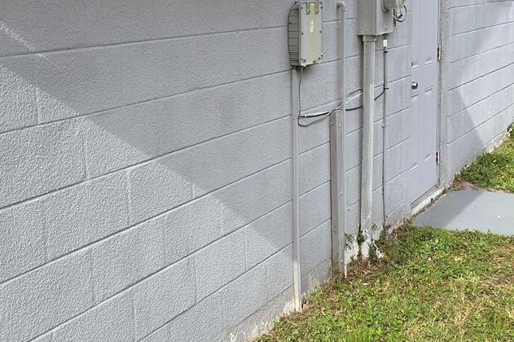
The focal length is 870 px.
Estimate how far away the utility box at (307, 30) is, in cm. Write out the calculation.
Edge pixels: (303, 1), (305, 67)
Real size ≈ 30.4 cm
Apparent size = √((305 - 303)² + (67 - 1)²) = 66 px
Distance from the camera = focal length × real size / apparent size = 870 × 30.4 / 66 = 400.7 cm
